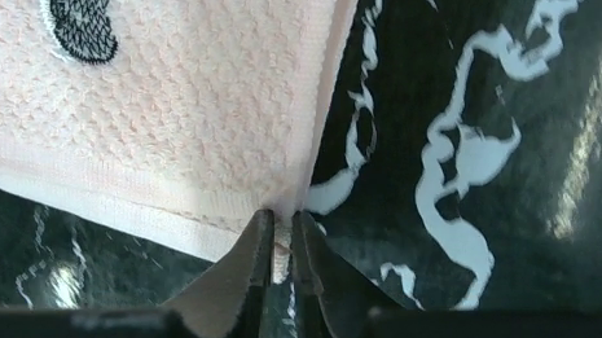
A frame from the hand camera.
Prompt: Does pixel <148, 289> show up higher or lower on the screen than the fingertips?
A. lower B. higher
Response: A

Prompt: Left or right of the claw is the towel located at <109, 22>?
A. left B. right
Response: A

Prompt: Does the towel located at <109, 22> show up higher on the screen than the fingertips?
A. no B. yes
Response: B

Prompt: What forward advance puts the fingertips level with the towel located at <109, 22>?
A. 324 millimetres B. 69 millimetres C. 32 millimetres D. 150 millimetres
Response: C

